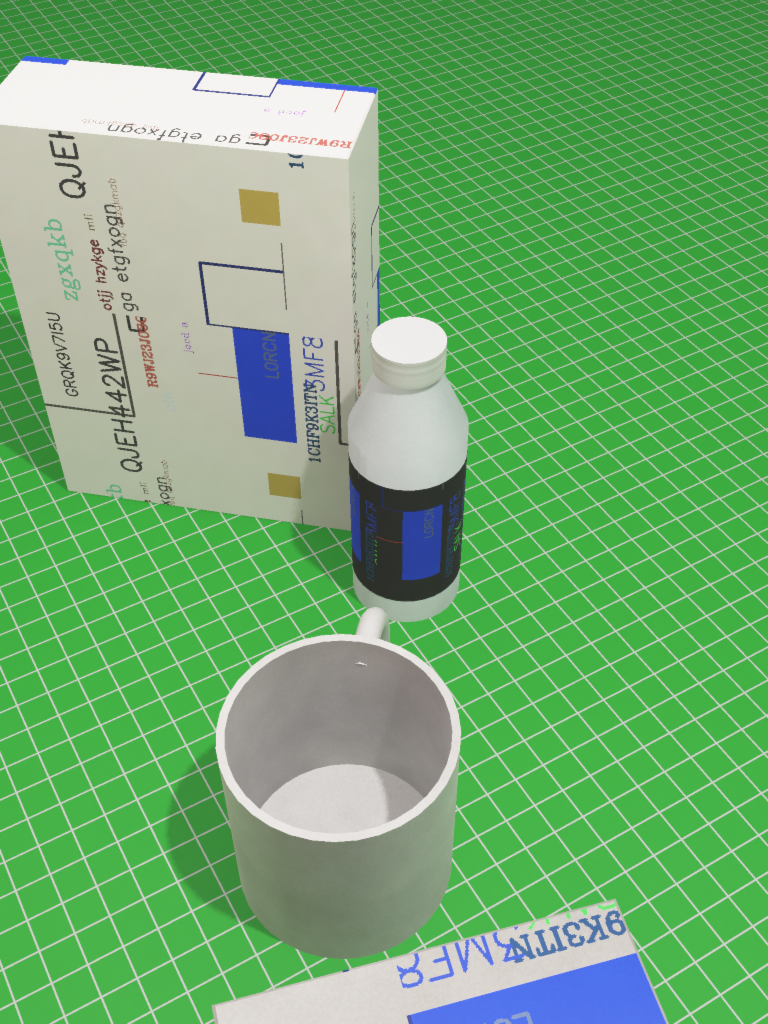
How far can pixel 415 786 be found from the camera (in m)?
0.50

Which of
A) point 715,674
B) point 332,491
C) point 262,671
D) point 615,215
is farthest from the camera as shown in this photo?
point 615,215

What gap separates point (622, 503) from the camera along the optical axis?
0.62 m

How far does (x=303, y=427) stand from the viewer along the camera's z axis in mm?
567

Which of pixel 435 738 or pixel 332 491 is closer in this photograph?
pixel 435 738

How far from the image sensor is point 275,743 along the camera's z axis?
483 millimetres

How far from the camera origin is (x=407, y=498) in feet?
1.68

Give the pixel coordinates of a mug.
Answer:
(341, 772)

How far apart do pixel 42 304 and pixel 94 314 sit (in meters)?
0.02

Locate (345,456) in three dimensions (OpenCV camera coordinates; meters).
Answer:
(-0.018, -0.026, 0.575)

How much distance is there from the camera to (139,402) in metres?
0.58

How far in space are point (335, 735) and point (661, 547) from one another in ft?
0.67

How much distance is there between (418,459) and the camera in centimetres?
49.8

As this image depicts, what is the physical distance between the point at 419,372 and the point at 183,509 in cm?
19.4

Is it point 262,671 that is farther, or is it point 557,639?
point 557,639

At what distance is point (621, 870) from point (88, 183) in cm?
34.8

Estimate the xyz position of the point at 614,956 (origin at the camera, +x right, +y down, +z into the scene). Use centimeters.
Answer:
(5.3, 10.3, 28.3)

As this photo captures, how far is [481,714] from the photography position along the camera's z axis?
1.759 ft
